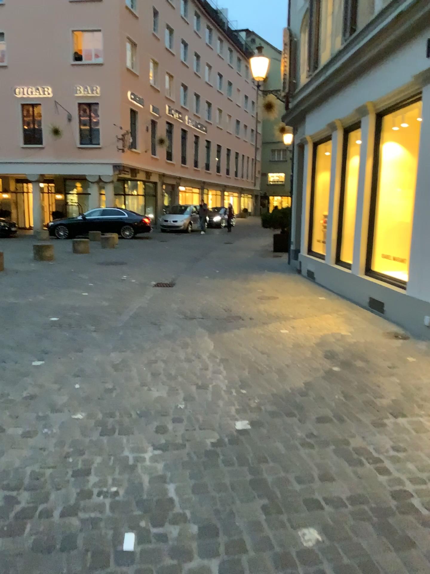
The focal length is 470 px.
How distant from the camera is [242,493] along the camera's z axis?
2207 mm

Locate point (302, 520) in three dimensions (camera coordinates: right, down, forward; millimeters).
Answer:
(376, 1018, 2014)

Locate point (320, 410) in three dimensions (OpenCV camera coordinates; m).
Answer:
(0.69, 0.85, 3.10)

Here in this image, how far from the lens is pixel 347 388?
3.48 meters

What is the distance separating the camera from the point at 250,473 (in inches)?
93.3

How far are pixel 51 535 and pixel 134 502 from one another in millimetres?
375

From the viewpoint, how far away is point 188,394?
337 cm

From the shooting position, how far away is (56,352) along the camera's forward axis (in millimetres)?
4320

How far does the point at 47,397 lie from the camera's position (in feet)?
10.9

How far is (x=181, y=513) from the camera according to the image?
2061 millimetres

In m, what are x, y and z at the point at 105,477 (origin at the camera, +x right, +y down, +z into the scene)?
(-0.54, 0.97, 2.33)

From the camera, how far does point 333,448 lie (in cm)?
260

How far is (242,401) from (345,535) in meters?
1.40

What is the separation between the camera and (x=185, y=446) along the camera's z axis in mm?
2637

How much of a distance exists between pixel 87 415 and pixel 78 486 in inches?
32.2
